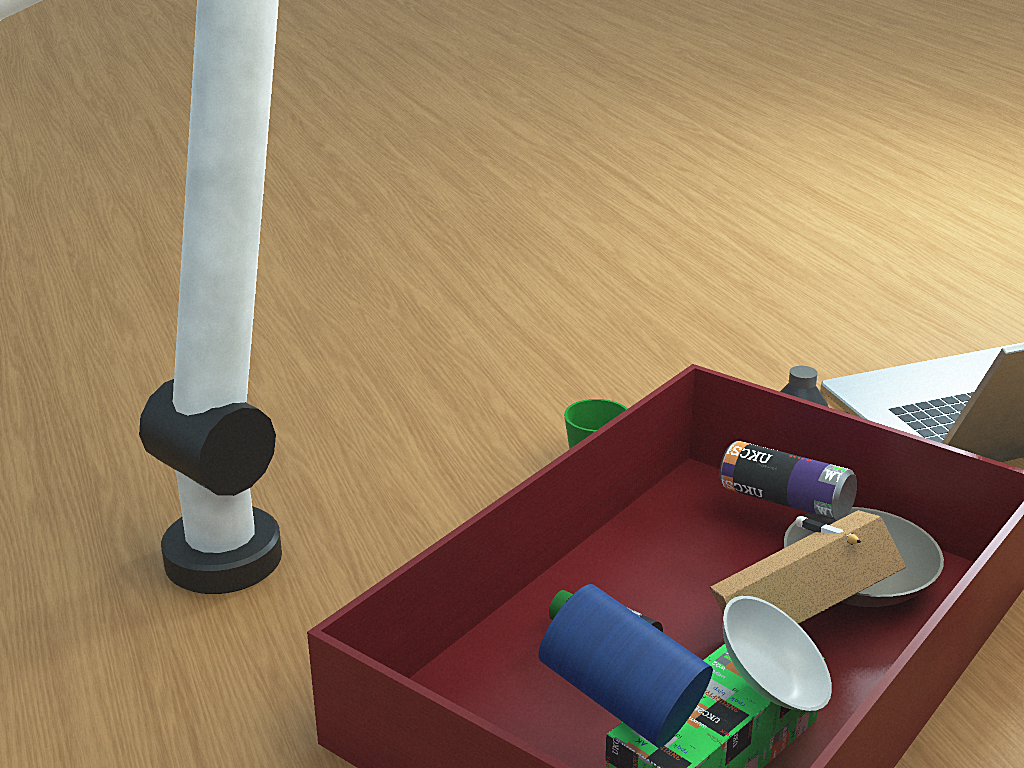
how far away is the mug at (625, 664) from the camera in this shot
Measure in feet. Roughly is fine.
3 feet
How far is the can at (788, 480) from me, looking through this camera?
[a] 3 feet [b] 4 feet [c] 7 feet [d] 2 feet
b
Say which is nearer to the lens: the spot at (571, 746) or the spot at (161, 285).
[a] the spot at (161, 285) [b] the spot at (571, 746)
b
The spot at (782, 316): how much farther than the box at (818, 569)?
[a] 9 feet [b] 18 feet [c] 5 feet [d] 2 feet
d
